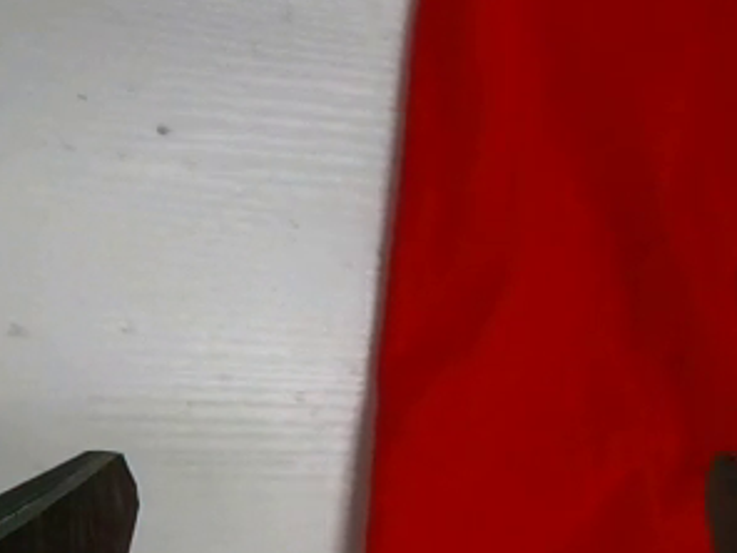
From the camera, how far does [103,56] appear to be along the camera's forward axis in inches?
8.51

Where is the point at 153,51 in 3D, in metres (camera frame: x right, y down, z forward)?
(-0.046, -0.048, 0.219)

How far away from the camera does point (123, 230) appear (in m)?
0.227

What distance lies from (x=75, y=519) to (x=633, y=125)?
18.2cm

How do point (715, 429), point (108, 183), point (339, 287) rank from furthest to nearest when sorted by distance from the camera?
point (715, 429) → point (339, 287) → point (108, 183)

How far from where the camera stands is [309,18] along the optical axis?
0.227 meters

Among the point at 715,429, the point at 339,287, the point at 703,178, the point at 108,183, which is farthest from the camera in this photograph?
the point at 715,429

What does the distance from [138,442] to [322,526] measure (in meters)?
0.056

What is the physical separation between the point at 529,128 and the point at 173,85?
0.087m

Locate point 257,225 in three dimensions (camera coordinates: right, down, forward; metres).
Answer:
(-0.026, -0.012, 0.236)

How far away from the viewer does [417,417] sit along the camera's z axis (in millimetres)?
260

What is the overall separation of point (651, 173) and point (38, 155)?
0.505ft

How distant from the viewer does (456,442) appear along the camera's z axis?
0.266 metres

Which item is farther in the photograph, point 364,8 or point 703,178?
point 703,178

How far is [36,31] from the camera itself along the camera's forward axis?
211mm

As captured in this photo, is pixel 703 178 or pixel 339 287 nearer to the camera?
pixel 339 287

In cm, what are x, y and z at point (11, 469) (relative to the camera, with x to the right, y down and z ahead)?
(-8.4, 4.6, 23.4)

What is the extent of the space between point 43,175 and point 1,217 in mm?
13

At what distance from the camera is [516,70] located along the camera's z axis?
0.797ft

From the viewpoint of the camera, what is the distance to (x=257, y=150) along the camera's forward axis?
0.759 feet

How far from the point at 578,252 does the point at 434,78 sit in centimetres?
6.3

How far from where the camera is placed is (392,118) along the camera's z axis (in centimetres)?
23.9

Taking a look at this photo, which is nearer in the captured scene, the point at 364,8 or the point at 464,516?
the point at 364,8
